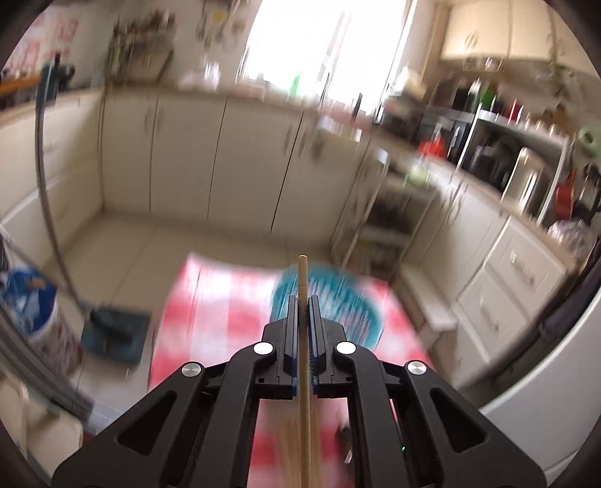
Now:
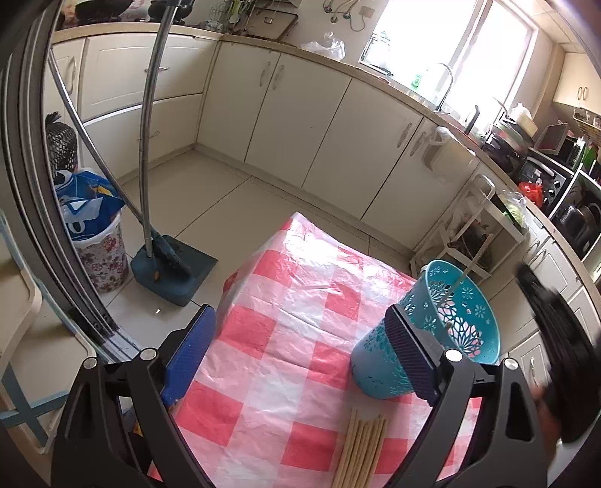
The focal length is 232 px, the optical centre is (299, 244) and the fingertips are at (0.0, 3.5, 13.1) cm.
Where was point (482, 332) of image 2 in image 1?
[367, 315]
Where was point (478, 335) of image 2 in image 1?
[364, 319]
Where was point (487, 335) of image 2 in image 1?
[373, 316]
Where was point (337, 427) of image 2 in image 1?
[269, 431]
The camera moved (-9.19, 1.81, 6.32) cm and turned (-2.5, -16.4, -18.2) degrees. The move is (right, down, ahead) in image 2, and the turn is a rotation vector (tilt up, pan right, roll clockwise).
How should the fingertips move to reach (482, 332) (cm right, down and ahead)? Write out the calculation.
Same point in image 1: (367, 315)
Lens distortion: too large to triangulate
Estimated depth ≈ 19.8 cm
Right of the camera ≈ 22.0 cm
Down from the camera ≈ 10.5 cm
Offset = (right, down, depth) - fingertips = (22.0, 10.5, 19.8) - (0.0, 3.5, 13.1) = (22.0, 7.0, 6.7) cm
Between the fingers? no
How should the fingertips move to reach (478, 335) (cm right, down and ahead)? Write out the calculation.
Same point in image 1: (364, 319)
Lens distortion: too large to triangulate
Estimated depth ≈ 20.2 cm
Right of the camera ≈ 21.8 cm
Down from the camera ≈ 11.1 cm
Offset = (right, down, depth) - fingertips = (21.8, 11.1, 20.2) - (0.0, 3.5, 13.1) = (21.8, 7.6, 7.1) cm
Between the fingers? no
